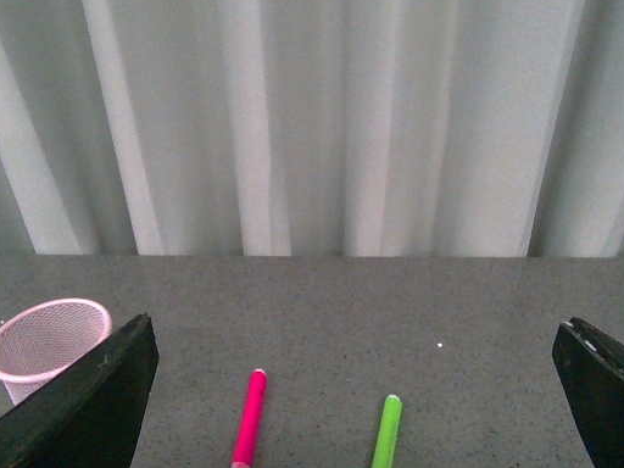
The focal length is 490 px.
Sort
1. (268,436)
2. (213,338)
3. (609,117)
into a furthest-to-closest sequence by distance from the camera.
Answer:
1. (609,117)
2. (213,338)
3. (268,436)

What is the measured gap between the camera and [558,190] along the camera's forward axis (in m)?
0.638

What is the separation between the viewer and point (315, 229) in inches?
27.32

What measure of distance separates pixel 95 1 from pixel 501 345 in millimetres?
546

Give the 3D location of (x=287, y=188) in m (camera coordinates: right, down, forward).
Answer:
(-0.032, -0.058, 0.617)

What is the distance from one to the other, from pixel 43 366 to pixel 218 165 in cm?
34.3

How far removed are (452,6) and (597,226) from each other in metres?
0.335

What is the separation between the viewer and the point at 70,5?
547 millimetres

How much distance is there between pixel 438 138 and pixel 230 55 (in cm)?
27.9

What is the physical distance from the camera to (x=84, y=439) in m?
0.076

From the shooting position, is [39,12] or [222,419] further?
[39,12]

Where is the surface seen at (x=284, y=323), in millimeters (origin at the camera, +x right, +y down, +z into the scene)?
(-30, 99, 539)

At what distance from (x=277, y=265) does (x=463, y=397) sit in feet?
0.944

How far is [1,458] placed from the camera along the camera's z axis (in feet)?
0.206

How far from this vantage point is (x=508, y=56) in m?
0.522

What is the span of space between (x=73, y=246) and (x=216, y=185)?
21.2cm

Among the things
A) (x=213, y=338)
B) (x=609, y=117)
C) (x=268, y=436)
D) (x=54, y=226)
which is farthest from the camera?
(x=54, y=226)

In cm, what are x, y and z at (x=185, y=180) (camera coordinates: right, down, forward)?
(-16.7, -7.0, 63.8)

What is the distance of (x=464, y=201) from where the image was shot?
641 mm

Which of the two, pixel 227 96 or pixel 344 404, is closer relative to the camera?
pixel 344 404

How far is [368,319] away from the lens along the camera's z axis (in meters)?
0.543

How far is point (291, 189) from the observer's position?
626 mm
